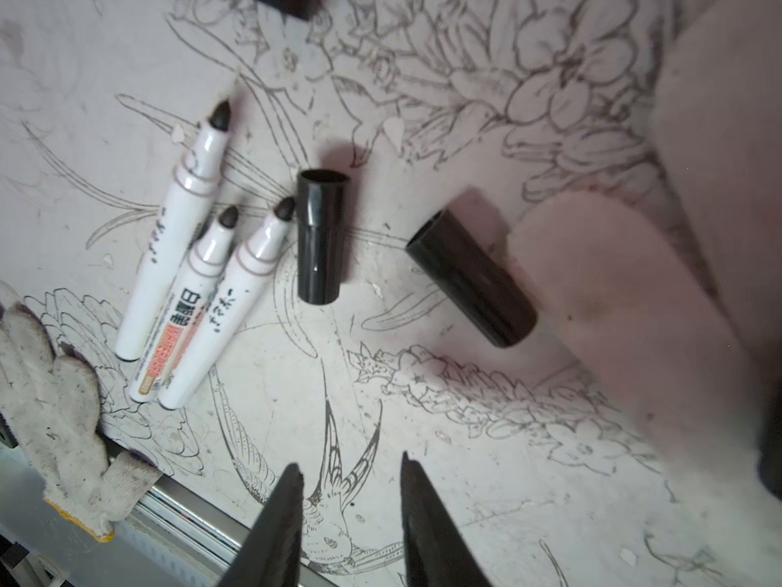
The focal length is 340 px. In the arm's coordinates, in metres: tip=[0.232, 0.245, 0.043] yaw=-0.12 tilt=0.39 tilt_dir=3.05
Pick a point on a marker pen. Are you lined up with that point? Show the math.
Marker pen: pixel (196, 175)
Spot straight below the gripper: (381, 396)
Offset right in the picture ≈ -0.054 m
Offset up in the picture ≈ 0.070 m
Picture right, in the arm's axes = (cos(yaw), sin(yaw)) = (cos(-0.12), sin(-0.12)) = (0.993, -0.120)
Picture up, in the arm's axes = (-sin(yaw), cos(yaw)) = (0.120, 0.993)
Move = offset right * picture right + offset up * picture up = -0.054 * (0.993, -0.120) + 0.070 * (0.120, 0.993) = (-0.045, 0.076) m
Goal = tip + move = (0.232, 0.245) + (-0.045, 0.076) = (0.187, 0.321) m
Distance to move = sqrt((-0.045)^2 + 0.076^2) = 0.088 m
Lined up (within 0.02 m)? 0.088 >= 0.02, so no
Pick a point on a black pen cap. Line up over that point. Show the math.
Black pen cap: pixel (477, 286)
Spot straight below the gripper: (381, 396)
Offset right in the picture ≈ 0.025 m
Offset up in the picture ≈ 0.051 m
Picture right, in the arm's axes = (cos(yaw), sin(yaw)) = (cos(-0.12), sin(-0.12)) = (0.993, -0.120)
Picture up, in the arm's axes = (-sin(yaw), cos(yaw)) = (0.120, 0.993)
Move = offset right * picture right + offset up * picture up = 0.025 * (0.993, -0.120) + 0.051 * (0.120, 0.993) = (0.031, 0.048) m
Goal = tip + move = (0.232, 0.245) + (0.031, 0.048) = (0.263, 0.293) m
Distance to move = sqrt(0.031^2 + 0.048^2) = 0.057 m
Lined up before moving (within 0.02 m)? 0.057 >= 0.02, so no
